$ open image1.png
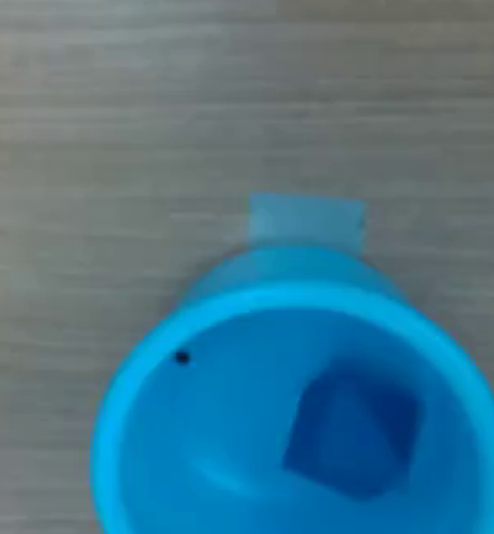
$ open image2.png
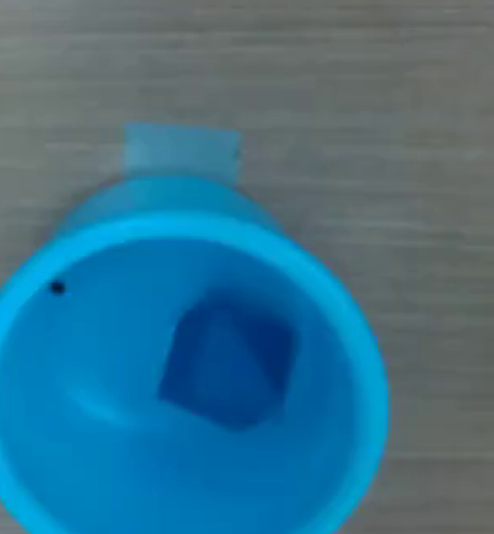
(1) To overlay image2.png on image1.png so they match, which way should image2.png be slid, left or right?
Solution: right
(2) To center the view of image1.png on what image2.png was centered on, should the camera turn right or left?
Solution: right
